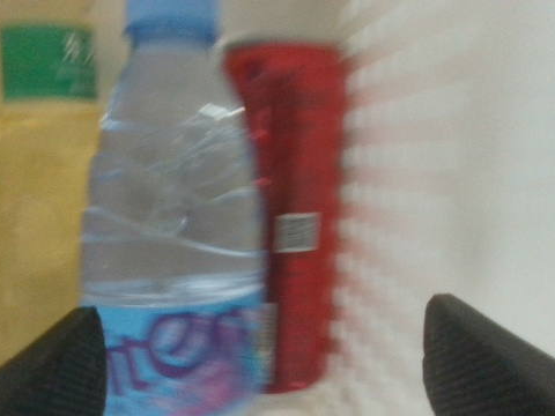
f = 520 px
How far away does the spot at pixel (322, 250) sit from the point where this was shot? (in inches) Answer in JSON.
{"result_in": 10.7}
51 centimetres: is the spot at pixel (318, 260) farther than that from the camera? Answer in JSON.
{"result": false}
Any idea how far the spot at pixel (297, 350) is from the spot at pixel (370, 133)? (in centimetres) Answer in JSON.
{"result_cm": 11.9}
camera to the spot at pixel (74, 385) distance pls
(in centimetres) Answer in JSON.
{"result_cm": 10.0}
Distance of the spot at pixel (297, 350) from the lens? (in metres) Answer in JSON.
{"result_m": 0.274}
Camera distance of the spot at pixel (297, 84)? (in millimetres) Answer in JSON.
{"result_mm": 256}
